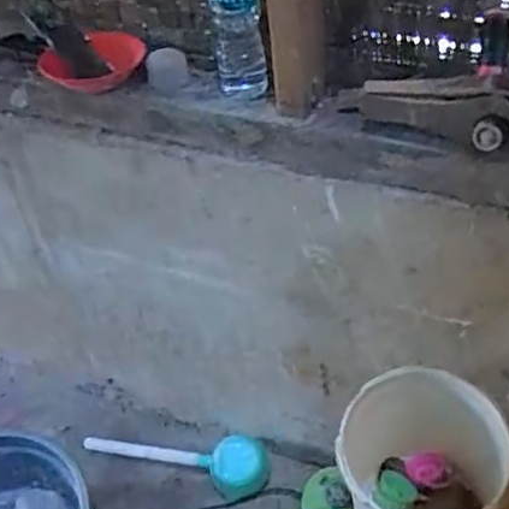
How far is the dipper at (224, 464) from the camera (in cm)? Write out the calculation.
Opposite edges: (83, 447), (263, 445)
Real size ~ 36.0 cm
Apparent size = sqrt((263 - 83)**2 + (447 - 445)**2) = 180 px
Focal length ~ 690 px
Distance from the camera = focal length * real size / apparent size = 690 * 36.0 / 180 = 138.0 cm
